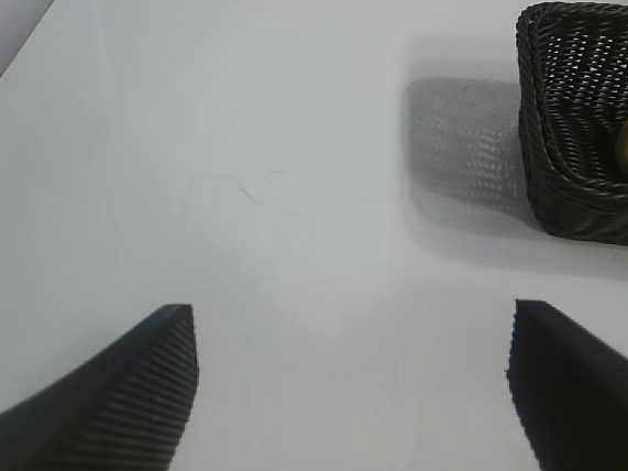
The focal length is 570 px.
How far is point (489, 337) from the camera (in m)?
0.38
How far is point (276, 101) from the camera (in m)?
0.51
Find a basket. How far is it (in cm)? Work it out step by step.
Pixel: (599, 65)
Edges: (610, 4), (610, 242)
Apparent size = 242 - 4 = 238 px
Actual size ~ 18.8 cm
Distance from the camera = focal length * actual size / apparent size = 570 * 18.8 / 238 = 45.0 cm
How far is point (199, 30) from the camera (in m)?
0.56
